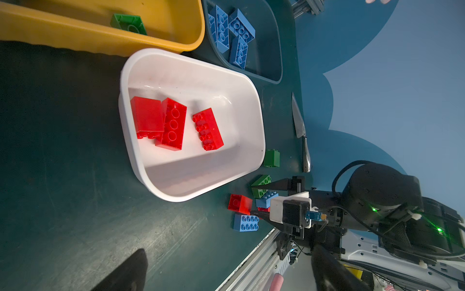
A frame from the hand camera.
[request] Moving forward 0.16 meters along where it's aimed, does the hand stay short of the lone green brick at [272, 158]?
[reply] Yes
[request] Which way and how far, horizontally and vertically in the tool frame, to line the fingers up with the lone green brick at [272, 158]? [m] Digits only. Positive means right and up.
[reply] +0.118, -0.104
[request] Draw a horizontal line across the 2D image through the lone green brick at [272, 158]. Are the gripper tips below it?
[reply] Yes
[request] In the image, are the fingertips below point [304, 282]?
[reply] No
